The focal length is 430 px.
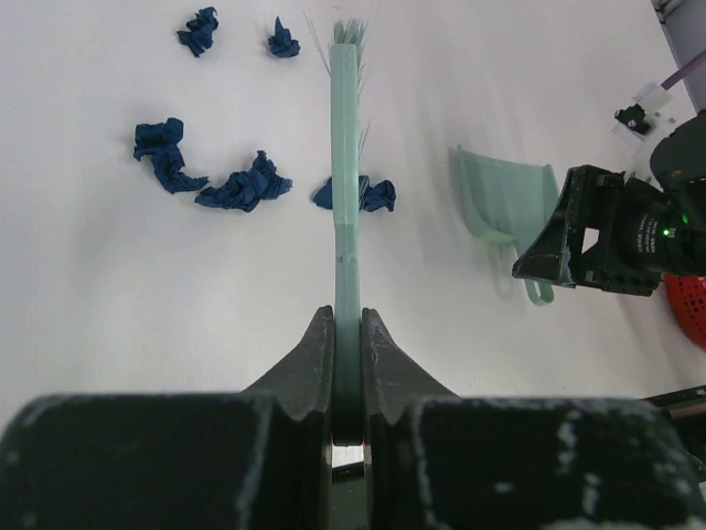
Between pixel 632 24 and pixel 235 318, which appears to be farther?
pixel 632 24

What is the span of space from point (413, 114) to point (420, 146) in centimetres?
4.4

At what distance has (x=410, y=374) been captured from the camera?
9.5cm

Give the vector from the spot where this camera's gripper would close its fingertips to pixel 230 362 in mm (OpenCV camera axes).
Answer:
(-108, 64, 223)

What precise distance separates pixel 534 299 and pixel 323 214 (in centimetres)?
23.9

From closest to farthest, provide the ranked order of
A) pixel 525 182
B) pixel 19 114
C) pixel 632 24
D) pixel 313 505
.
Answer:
pixel 313 505 → pixel 19 114 → pixel 525 182 → pixel 632 24

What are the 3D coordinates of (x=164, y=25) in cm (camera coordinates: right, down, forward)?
(-20.1, -25.3, 44.6)

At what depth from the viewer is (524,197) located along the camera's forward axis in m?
0.546

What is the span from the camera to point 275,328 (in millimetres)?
394

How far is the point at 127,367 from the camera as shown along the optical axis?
0.345 m

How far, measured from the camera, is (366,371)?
101mm

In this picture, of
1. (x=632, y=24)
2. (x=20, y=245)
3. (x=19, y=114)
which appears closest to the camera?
(x=20, y=245)

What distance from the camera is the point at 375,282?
44.1 cm

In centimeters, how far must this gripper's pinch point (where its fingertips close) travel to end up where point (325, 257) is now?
28.4

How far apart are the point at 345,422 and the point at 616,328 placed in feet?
1.757

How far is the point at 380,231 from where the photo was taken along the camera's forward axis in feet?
1.509

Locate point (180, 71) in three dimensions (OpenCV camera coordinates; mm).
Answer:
(-180, -201, 437)

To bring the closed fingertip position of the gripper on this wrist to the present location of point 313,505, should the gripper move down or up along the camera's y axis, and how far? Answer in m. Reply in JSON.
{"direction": "down", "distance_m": 0.020}

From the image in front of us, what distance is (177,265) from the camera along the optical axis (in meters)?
0.380

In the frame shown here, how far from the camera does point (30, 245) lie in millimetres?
346

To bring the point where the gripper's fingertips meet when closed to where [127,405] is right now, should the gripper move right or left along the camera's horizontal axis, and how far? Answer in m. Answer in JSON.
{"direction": "left", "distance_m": 0.017}

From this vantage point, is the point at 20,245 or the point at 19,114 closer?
the point at 20,245

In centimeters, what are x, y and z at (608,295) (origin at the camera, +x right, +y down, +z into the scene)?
(32.1, 3.4, 54.7)

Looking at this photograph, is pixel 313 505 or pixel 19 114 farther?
pixel 19 114

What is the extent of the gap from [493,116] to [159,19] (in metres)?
0.412

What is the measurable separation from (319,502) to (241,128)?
42.6cm

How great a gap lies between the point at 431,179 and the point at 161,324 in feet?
1.072
